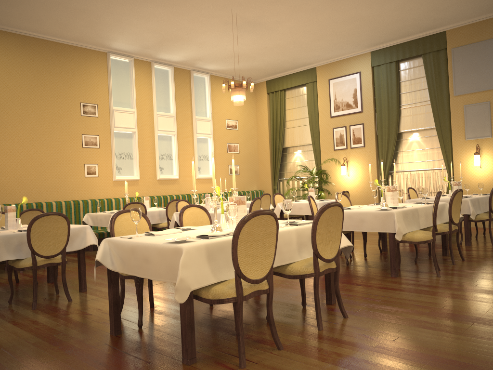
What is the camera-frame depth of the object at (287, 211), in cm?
359.3
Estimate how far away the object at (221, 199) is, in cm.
370.0
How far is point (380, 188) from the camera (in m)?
5.826
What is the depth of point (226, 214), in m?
4.021
